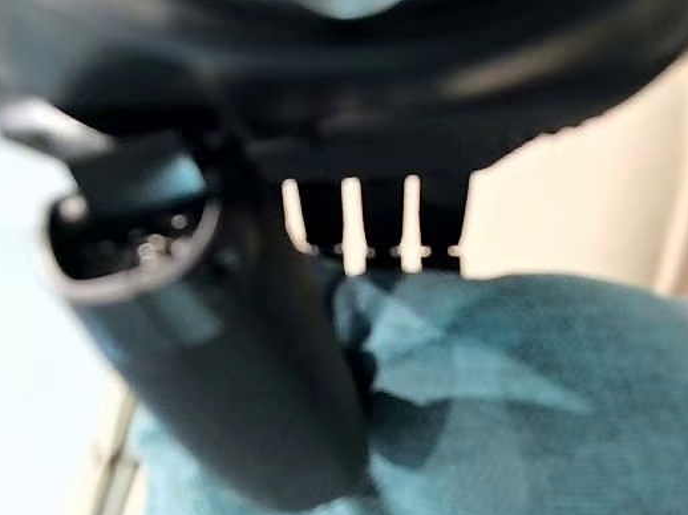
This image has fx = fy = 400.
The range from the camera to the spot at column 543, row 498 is 4in.
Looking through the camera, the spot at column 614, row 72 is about 2in away.
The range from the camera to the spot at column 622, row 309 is 4in.
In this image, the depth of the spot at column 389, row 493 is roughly 4in.
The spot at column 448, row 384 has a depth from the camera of 4in.
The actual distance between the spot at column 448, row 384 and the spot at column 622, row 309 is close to 2in.
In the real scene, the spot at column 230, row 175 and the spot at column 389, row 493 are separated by 3in, point to point.
